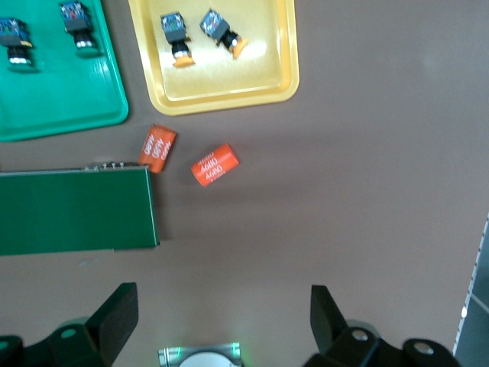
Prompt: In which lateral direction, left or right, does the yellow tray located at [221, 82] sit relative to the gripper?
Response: Left.

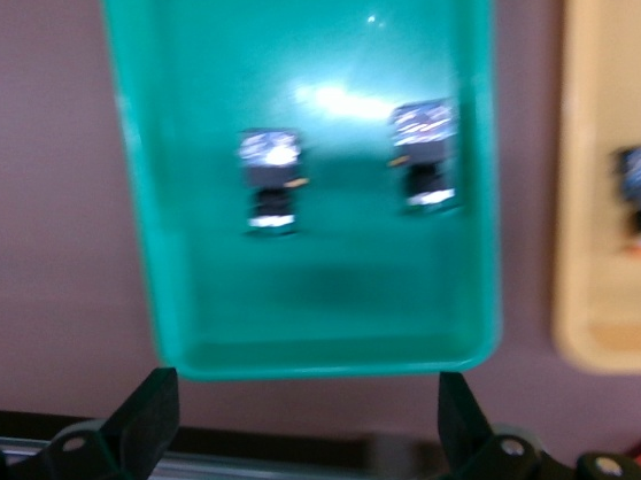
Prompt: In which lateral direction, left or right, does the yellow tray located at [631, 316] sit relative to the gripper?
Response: Right.

